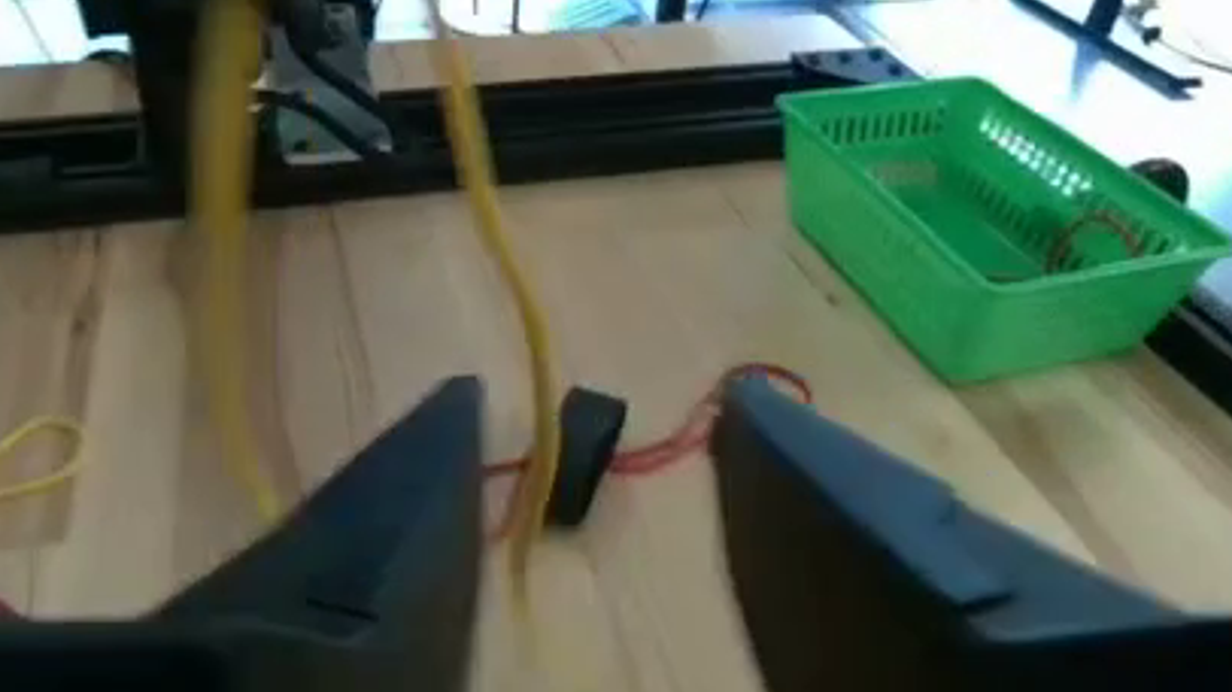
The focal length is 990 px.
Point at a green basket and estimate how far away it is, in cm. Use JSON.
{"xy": [1024, 256], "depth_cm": 43.5}
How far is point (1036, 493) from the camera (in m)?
0.326
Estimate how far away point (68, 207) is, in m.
0.435
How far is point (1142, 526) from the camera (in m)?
0.315
